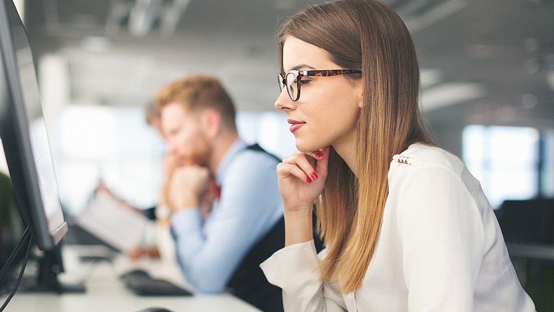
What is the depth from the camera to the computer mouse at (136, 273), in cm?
220.3
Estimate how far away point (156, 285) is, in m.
1.816
